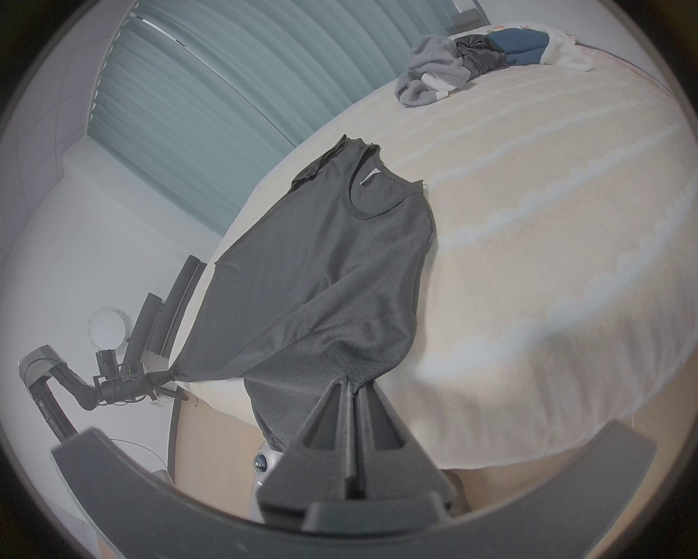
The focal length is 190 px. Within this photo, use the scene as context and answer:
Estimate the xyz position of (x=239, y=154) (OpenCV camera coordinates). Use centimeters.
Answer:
(-101.4, -116.5, 141.0)

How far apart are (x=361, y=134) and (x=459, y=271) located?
1.428ft

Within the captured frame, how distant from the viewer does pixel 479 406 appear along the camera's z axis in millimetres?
74

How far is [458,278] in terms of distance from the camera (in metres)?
0.112

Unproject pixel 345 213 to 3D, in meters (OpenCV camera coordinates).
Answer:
(-0.003, -0.078, 0.218)

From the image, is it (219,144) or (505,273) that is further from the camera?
(219,144)

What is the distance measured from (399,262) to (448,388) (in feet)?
0.271

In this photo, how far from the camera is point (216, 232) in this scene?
7.453 ft

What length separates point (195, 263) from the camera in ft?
6.278

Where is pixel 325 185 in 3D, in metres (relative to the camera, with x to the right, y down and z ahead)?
(-0.040, -0.168, 0.314)

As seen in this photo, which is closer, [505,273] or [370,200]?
[505,273]

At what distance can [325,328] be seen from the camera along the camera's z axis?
0.137 meters

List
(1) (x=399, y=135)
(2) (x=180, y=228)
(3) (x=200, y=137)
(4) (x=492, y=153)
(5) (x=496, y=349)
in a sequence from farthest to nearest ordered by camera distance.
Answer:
(2) (x=180, y=228) > (3) (x=200, y=137) > (1) (x=399, y=135) > (4) (x=492, y=153) > (5) (x=496, y=349)

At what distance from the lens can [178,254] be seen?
5.923 ft

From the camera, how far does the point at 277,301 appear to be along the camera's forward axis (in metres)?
0.213

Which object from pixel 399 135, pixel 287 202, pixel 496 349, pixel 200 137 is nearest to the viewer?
pixel 496 349

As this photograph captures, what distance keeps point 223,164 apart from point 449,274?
2.202 metres

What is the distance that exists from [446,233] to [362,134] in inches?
15.60

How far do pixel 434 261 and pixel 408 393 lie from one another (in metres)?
0.089

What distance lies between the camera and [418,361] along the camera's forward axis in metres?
0.103

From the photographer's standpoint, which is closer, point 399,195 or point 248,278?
point 399,195

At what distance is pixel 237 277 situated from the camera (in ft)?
1.171

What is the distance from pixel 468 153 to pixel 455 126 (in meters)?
0.084
